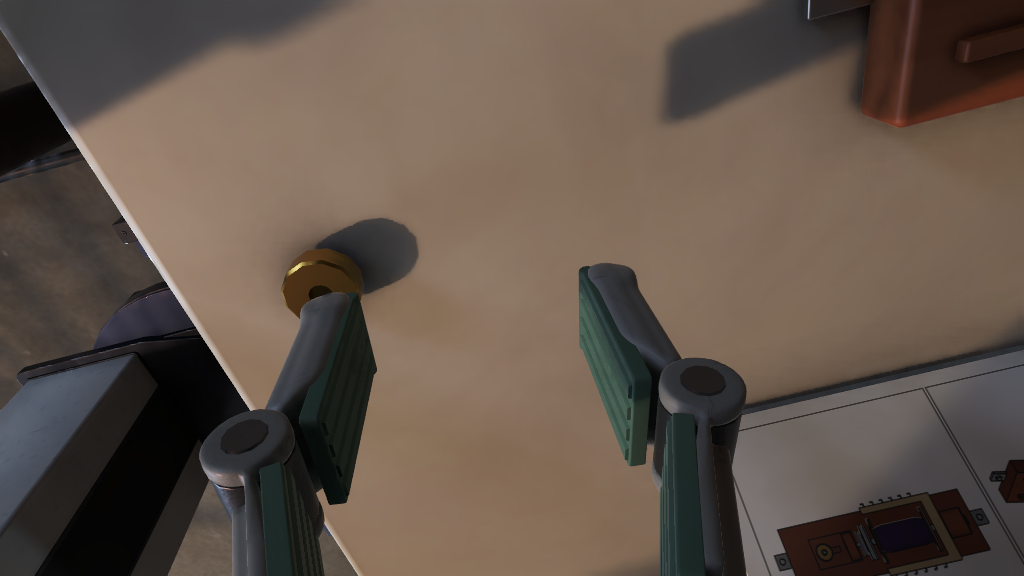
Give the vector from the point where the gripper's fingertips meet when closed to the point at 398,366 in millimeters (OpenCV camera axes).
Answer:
(-40, 20, 107)

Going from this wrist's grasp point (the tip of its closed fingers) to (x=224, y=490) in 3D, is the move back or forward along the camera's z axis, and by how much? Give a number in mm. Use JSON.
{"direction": "back", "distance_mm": 42}

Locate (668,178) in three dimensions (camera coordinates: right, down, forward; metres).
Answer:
(0.059, -0.041, 0.211)

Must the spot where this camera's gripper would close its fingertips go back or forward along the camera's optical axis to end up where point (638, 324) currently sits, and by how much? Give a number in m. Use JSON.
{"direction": "back", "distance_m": 0.018}

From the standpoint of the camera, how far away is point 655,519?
0.316m

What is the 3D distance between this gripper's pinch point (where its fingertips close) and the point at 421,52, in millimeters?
102

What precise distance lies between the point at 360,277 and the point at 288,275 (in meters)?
0.025

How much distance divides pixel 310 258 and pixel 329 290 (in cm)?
1.9

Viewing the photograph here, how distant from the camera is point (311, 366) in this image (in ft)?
0.369

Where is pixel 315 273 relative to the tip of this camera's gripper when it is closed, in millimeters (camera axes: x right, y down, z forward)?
(-60, -19, 62)

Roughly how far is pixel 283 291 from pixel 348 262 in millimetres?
25

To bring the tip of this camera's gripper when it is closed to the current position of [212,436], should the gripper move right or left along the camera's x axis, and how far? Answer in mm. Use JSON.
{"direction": "left", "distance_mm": 43}

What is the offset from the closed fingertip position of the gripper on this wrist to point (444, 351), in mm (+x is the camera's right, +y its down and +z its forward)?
(-20, 13, 105)

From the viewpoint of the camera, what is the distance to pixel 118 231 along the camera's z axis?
993 mm

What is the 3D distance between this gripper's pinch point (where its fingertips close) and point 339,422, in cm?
3.7

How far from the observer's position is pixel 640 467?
0.292 meters

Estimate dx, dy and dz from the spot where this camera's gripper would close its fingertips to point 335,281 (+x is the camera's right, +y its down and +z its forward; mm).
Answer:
(-54, -16, 65)

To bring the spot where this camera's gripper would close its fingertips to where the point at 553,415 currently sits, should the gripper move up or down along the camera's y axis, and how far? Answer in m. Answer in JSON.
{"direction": "down", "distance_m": 0.046}

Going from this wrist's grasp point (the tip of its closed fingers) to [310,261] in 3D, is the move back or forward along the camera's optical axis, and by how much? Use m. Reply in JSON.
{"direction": "forward", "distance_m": 0.061}

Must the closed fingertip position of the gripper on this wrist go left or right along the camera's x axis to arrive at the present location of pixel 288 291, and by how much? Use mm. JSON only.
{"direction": "left", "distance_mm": 71}
